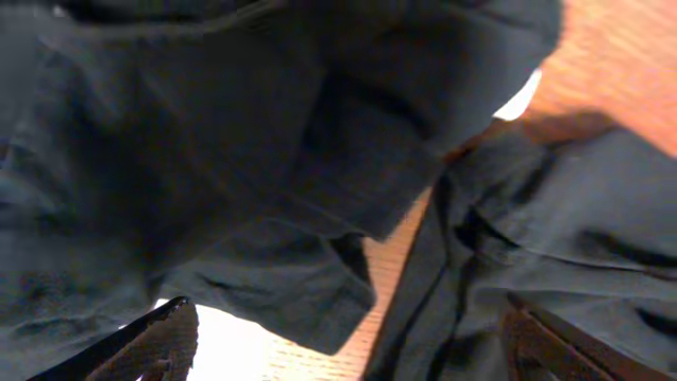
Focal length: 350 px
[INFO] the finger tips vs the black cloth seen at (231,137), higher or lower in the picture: lower
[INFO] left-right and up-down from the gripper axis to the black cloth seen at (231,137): 31 millimetres to the left / 42 millimetres up
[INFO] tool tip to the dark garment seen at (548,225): 103 millimetres
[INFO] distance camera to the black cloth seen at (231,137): 100 millimetres
